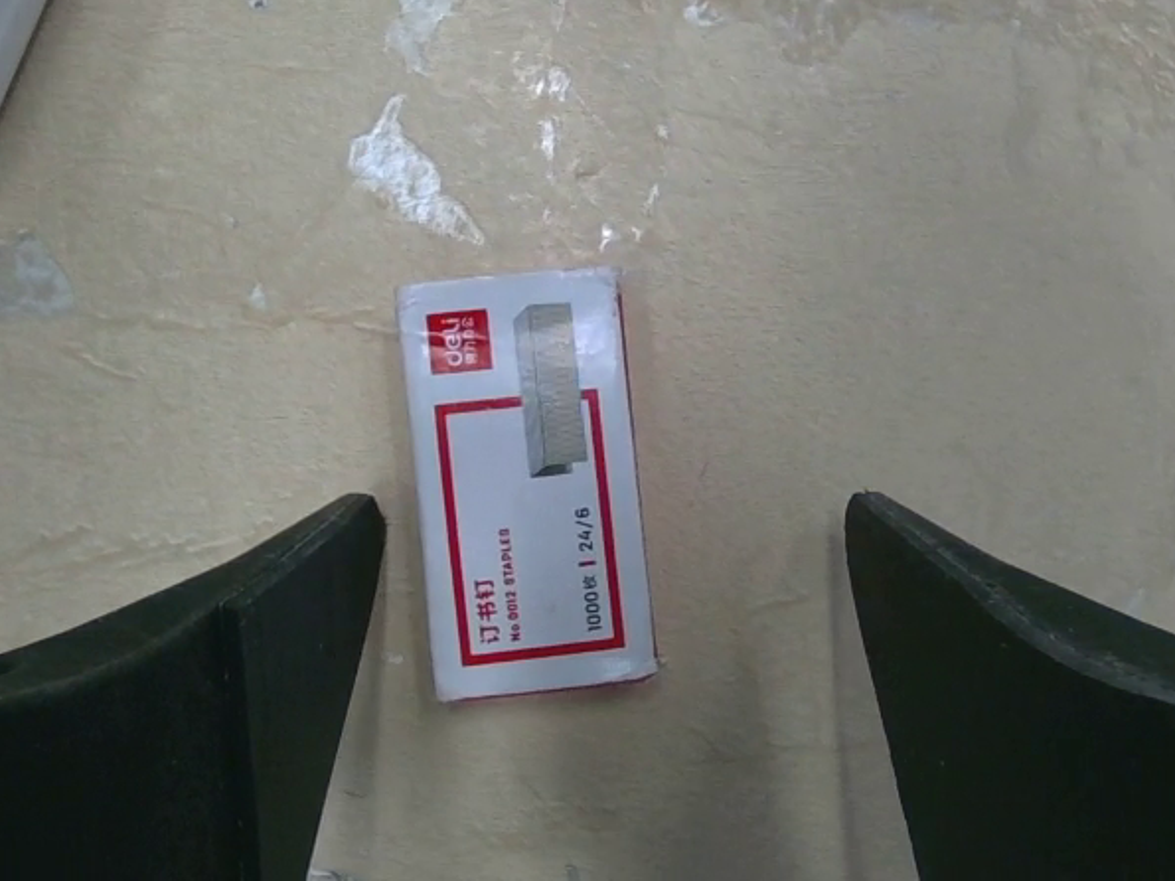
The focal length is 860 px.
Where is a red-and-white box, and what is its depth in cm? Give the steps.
Pixel: (538, 585)
Edge pixels: (507, 277), (547, 690)
Size in the image = sqrt((547 - 507)^2 + (690 - 277)^2) = 415 px
Real size ≈ 6.8 cm
Distance = focal length * real size / size in the image = 860 * 6.8 / 415 = 14.1 cm
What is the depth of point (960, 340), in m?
0.163
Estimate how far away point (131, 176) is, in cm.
15.4
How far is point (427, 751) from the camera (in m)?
0.154
